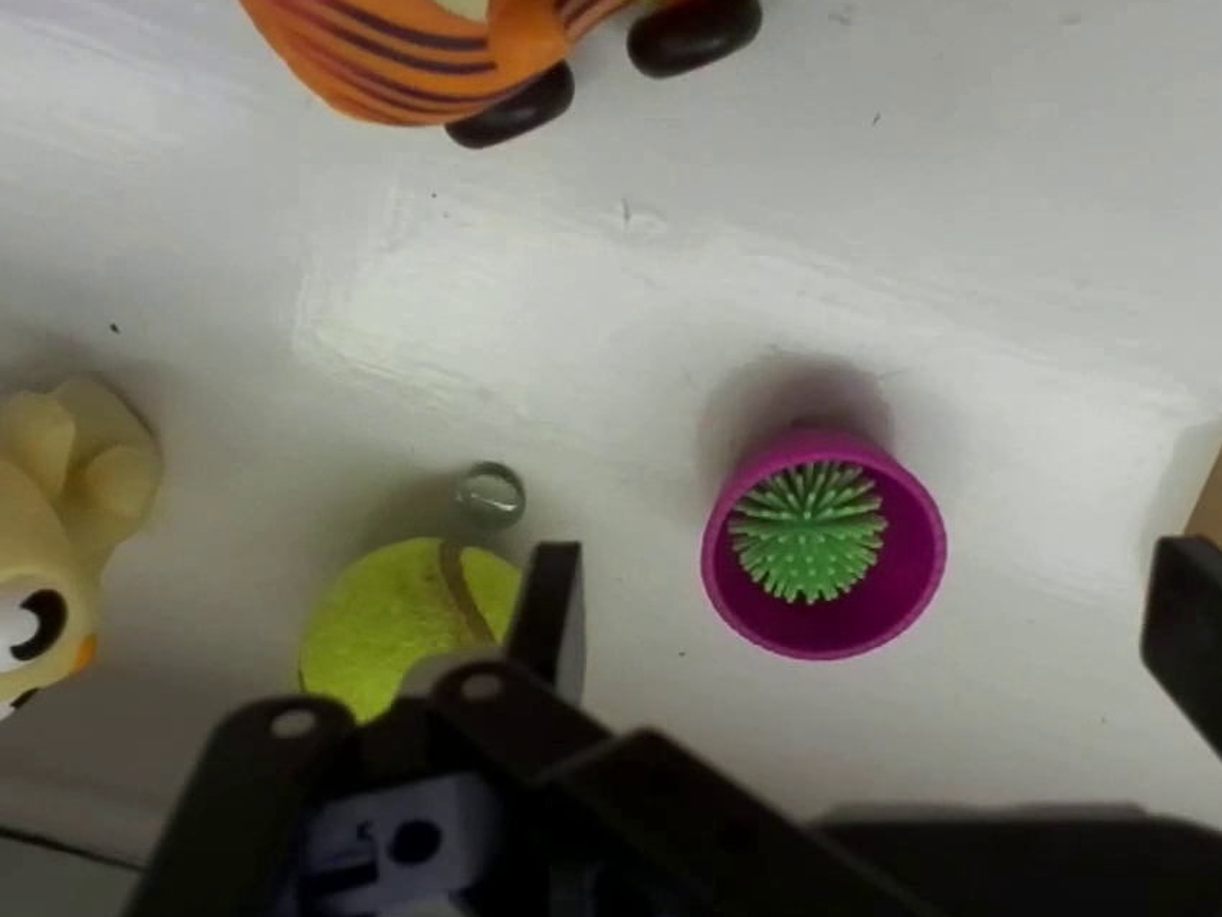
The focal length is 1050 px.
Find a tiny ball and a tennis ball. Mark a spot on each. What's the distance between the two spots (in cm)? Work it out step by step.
Tiny ball: pixel (810, 531), depth: about 26.4 cm
Tennis ball: pixel (400, 623), depth: about 24.5 cm
Difference across the image: about 10.0 cm
Depth difference = 26.4 - 24.5 = 1.9 cm
Total distance = sqrt(difference across the image^2 + depth difference^2) = sqrt(10.0^2 + 1.9^2) = 10.2 cm
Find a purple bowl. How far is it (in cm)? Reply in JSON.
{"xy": [910, 600], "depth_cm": 26.3}
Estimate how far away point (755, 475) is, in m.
0.252
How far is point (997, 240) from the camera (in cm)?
25.2
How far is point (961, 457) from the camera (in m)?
0.278
